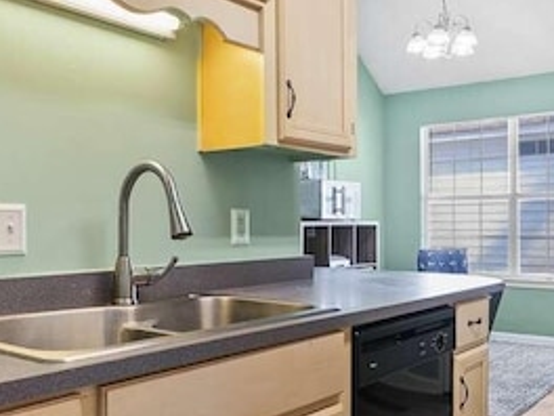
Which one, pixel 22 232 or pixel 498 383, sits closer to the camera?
pixel 22 232

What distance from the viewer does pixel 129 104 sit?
191 centimetres

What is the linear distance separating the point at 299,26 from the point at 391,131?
4.88 metres

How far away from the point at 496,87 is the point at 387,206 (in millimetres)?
1705

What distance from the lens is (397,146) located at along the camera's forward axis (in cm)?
668

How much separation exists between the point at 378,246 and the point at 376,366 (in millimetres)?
5024

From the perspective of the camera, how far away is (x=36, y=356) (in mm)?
1089

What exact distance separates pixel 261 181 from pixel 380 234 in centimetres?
460

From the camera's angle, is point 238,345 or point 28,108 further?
point 28,108

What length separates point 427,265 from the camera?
5.93m

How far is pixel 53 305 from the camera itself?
5.46 ft

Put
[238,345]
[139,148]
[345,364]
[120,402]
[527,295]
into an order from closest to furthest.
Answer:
[120,402] < [238,345] < [345,364] < [139,148] < [527,295]

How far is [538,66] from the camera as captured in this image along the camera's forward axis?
18.4 ft

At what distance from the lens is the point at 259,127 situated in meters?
1.93

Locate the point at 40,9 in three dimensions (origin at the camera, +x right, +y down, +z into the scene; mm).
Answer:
(-614, -522, 1707)

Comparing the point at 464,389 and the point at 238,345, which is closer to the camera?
the point at 238,345

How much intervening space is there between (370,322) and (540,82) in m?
4.83

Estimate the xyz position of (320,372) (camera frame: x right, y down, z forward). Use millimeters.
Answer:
(108, 396, 1497)

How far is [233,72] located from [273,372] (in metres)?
1.02

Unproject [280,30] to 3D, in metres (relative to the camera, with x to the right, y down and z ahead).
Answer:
(0.02, -0.54, 1.93)

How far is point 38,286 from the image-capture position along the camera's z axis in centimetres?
164

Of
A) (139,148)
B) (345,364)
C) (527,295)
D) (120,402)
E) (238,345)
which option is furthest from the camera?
(527,295)

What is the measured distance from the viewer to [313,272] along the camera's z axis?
2.60 m
